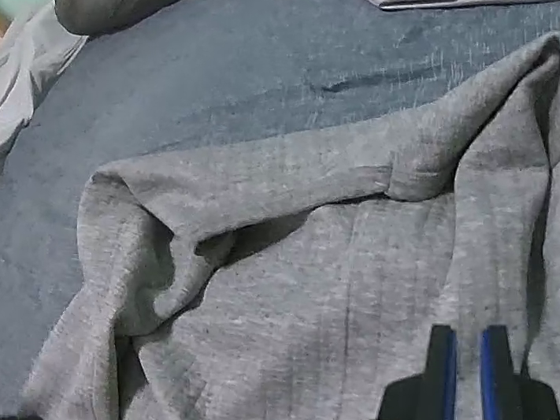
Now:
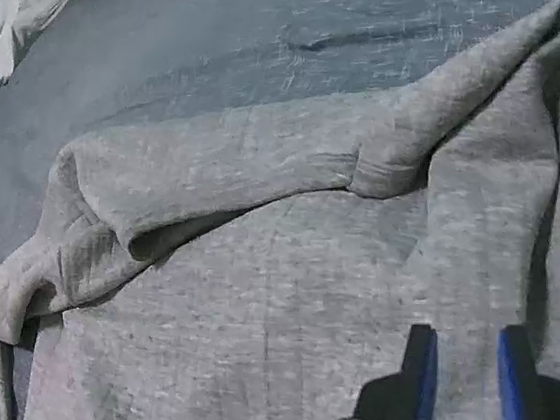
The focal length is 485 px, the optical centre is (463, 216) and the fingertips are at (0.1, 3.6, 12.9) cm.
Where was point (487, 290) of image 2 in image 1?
[497, 273]
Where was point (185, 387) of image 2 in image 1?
[254, 378]
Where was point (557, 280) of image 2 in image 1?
[550, 264]
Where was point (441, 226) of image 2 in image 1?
[459, 225]
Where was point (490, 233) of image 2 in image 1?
[497, 229]
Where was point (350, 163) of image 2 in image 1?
[386, 173]
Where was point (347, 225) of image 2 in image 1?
[389, 225]
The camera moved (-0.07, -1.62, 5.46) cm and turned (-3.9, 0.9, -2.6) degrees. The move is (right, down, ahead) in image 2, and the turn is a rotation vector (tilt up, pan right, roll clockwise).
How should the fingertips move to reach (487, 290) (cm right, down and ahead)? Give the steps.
Same point in image 1: (497, 273)
Lens distortion: small
With the camera's turn undone = (497, 273) rotated by (3.9, -0.9, 2.6) degrees = (487, 241)
Parallax in y = 241 - 290 = -49 px
Pixels from centre = 241 - 216 = 25 px
Depth = (focal length * move down - pixels from centre * move ahead) / parallax = (485 * (-1.62) - 25 * 5.46) / (-49) = (-785.7 - 136.5) / (-49) = -922.2 / (-49) = 18.8 cm
Right of the camera = (x - centre x) * depth / focal length = (487 - 463) * 18.8 / 485 = 0.9 cm
Down from the camera = (y - centre y) * depth / focal length = (290 - 216) * 18.8 / 485 = 2.9 cm
Offset = (right, down, depth) - fingertips = (0.9, 2.9, 18.8) - (0.1, 3.6, 12.9) = (0.8, -0.7, 5.9) cm
Between the fingers? no
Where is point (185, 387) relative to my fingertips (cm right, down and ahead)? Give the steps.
Same point in image 1: (254, 378)
Lens distortion: too large to triangulate
Estimated depth: about 21.6 cm
Right of the camera: about -14.8 cm
Down from the camera: about 9.1 cm
Offset = (right, down, depth) - fingertips = (-14.8, 9.1, 21.6) - (0.1, 3.6, 12.9) = (-14.9, 5.5, 8.7) cm
Between the fingers? no
